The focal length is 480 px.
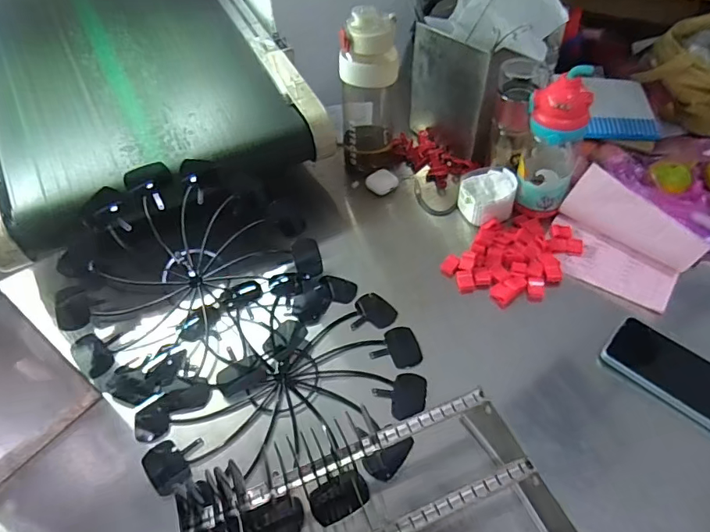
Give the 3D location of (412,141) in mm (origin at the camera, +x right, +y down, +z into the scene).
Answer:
(105, -229, 874)

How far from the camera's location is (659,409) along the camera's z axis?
0.516 metres

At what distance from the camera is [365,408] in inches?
21.06

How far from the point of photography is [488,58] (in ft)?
2.220

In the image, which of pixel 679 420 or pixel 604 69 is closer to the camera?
pixel 679 420

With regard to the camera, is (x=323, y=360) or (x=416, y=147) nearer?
(x=323, y=360)

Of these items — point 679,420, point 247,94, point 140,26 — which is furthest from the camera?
point 140,26

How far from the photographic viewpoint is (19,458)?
0.510 meters

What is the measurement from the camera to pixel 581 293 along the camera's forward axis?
62.1 centimetres

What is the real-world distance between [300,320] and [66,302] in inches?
11.75

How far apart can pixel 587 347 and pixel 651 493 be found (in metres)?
0.164

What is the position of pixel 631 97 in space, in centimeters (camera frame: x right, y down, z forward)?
(46.6, -28.5, 80.0)

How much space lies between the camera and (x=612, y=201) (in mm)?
634

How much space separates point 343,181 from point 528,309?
1.323 ft

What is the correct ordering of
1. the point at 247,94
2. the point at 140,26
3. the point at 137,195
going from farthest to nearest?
the point at 140,26 → the point at 247,94 → the point at 137,195

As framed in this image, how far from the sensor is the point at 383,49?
0.667m

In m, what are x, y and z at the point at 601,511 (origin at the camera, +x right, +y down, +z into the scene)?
(0.243, 0.241, 0.466)

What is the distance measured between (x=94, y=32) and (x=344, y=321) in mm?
643

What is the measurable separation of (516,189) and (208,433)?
52.7 cm

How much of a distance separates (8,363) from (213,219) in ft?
0.974

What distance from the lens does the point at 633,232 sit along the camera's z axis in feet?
2.057

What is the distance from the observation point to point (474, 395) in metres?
0.476

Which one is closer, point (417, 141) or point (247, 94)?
point (247, 94)
